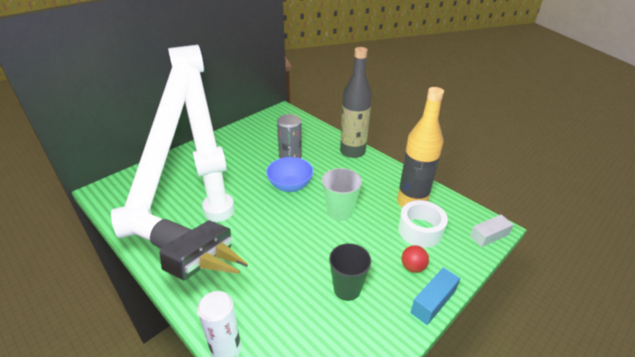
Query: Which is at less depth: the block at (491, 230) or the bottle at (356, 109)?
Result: block
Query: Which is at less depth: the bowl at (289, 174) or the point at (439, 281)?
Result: point at (439, 281)
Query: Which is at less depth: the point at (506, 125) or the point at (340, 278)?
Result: point at (340, 278)
